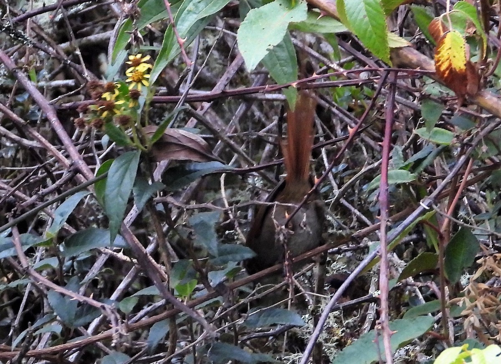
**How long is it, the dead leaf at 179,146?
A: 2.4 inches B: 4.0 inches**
A: 2.4 inches

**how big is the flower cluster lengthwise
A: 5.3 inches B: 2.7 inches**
B: 2.7 inches

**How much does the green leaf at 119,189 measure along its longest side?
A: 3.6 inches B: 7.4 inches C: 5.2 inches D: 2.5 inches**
D: 2.5 inches

